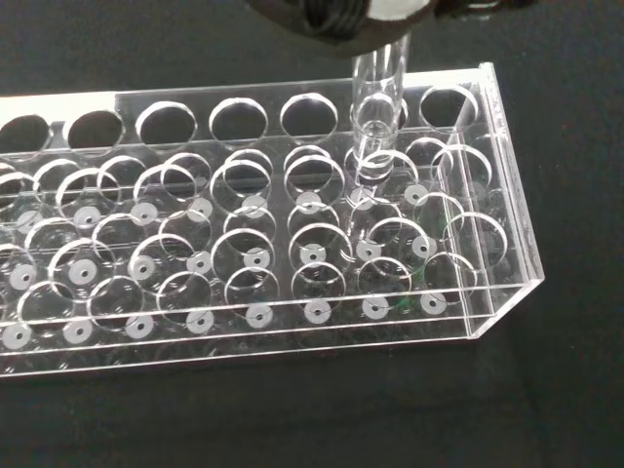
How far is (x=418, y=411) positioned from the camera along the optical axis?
23.6cm

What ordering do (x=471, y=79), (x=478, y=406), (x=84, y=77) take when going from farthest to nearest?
(x=84, y=77) → (x=478, y=406) → (x=471, y=79)

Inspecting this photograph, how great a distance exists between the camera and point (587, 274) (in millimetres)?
259

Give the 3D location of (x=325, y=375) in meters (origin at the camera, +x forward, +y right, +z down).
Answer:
(0.240, 0.004, 0.057)

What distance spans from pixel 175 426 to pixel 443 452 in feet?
0.34

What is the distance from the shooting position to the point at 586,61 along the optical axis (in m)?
0.30

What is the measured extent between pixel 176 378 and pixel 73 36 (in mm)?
185

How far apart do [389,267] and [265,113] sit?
0.08m

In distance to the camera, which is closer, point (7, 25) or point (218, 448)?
point (218, 448)

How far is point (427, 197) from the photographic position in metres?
0.24

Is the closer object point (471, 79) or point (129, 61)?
point (471, 79)

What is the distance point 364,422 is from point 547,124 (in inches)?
6.55

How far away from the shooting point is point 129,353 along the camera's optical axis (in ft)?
0.79

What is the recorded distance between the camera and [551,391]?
0.786 feet

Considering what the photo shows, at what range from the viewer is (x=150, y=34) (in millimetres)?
307

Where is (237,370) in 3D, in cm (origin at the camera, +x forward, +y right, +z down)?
(24.1, -3.1, 5.5)

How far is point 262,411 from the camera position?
23.5 centimetres
